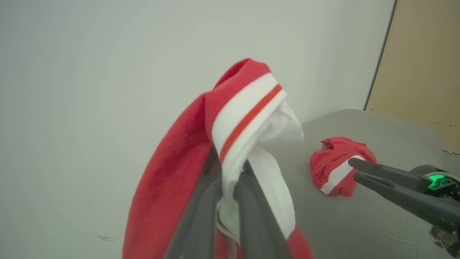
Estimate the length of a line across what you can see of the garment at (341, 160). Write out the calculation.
True size ≈ 16.1 cm
Edge pixels: (320, 190), (356, 141)
Size in pixels = √((356 − 320)² + (190 − 141)²) = 61 px
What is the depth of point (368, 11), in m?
1.05
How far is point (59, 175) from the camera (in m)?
0.34
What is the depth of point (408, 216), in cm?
36.0
